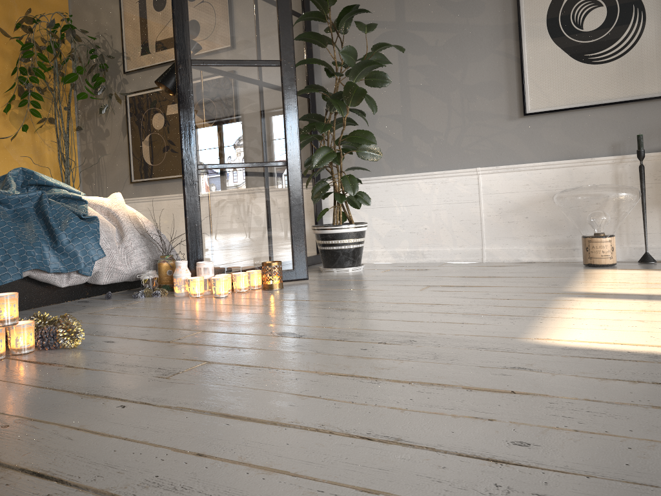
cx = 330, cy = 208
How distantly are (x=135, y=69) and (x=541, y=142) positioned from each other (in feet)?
11.5

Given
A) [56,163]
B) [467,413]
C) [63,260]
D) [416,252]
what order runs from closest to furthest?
1. [467,413]
2. [63,260]
3. [416,252]
4. [56,163]

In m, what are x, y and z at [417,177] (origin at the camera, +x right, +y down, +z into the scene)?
(0.58, -0.21, 3.83)

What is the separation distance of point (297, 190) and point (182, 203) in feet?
6.70

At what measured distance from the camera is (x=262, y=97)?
3120mm

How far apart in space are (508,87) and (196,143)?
1.92 metres

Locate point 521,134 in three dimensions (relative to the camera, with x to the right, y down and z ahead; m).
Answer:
(1.17, -0.46, 3.50)

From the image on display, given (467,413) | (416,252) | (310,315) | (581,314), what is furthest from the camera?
(416,252)

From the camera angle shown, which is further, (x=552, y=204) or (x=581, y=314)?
(x=552, y=204)

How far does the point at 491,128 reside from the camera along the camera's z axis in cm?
359

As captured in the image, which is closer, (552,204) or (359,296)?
(359,296)

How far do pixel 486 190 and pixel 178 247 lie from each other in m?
2.68

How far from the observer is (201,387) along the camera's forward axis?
1335mm

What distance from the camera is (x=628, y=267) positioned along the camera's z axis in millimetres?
2964

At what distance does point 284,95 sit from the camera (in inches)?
124

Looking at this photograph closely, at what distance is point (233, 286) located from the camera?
289 centimetres

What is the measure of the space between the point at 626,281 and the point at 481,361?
1434 millimetres

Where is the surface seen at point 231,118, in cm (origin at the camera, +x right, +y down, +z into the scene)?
(-53, -49, 308)

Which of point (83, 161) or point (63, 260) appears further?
point (83, 161)

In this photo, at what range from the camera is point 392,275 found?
3.21 meters

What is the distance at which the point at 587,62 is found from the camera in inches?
130

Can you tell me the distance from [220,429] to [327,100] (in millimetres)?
2606

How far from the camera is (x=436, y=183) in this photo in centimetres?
378
